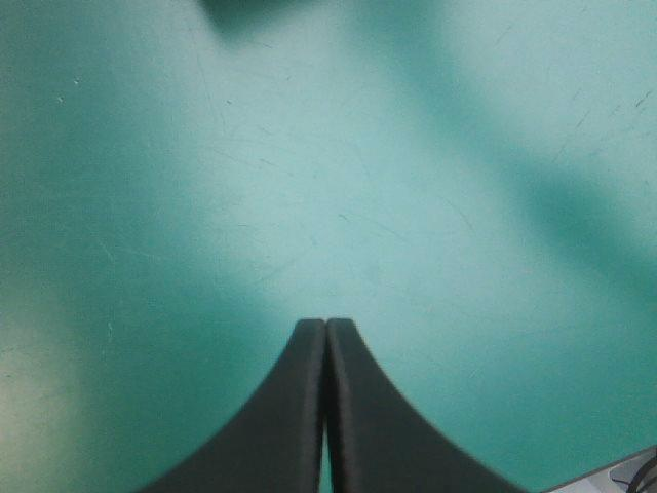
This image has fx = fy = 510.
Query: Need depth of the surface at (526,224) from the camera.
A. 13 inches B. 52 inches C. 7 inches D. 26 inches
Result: A. 13 inches
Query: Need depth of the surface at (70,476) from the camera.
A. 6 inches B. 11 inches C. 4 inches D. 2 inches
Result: B. 11 inches
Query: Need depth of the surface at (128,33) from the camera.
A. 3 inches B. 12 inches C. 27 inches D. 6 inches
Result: B. 12 inches
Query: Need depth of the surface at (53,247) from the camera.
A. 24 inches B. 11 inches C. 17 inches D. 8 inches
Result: B. 11 inches
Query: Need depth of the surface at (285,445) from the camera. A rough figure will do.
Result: 3 inches
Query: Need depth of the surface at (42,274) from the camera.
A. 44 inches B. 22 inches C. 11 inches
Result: C. 11 inches
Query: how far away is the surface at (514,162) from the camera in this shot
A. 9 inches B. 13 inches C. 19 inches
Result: B. 13 inches
